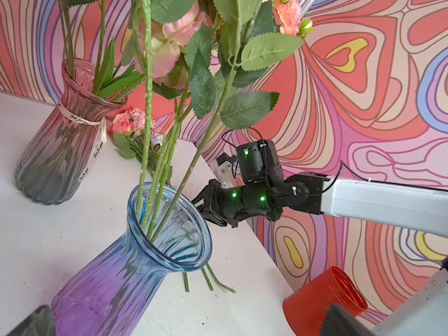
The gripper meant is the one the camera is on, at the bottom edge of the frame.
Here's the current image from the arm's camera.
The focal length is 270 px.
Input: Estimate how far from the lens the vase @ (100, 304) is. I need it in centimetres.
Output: Roughly 29.4 centimetres from the viewpoint.
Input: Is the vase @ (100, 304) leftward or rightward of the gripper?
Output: The answer is left.
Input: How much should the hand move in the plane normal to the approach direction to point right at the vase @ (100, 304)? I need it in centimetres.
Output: It's 9.2 centimetres to the left and 16.8 centimetres down.
